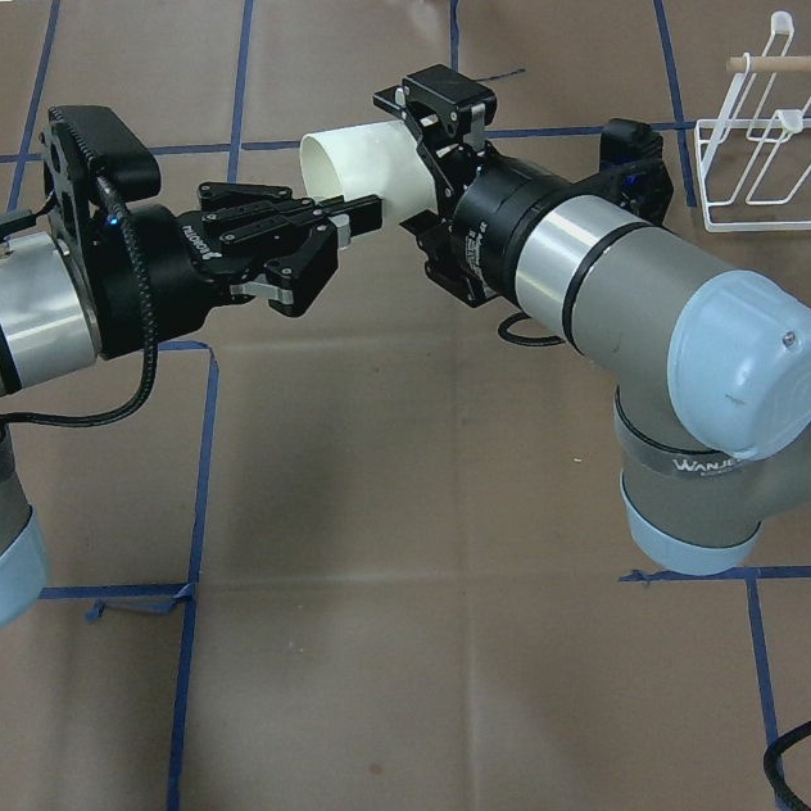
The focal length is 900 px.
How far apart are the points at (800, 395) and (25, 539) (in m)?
0.400
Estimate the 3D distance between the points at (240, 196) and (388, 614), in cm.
40.2
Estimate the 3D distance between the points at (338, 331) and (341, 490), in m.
0.161
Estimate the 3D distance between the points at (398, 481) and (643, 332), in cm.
45.7
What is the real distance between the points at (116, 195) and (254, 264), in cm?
10.0
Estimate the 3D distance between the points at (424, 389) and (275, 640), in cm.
26.3
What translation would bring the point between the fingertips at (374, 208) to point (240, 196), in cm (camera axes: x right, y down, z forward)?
-8.0, -0.5, -1.5
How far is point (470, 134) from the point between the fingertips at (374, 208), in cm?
8.2
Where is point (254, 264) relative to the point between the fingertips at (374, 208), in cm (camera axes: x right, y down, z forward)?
-6.0, 4.2, -7.1
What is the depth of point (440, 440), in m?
0.841
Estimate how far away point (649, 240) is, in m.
0.434
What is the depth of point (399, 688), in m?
0.751
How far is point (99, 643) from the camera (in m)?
0.780
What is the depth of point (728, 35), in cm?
102.4
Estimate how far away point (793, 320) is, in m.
0.381
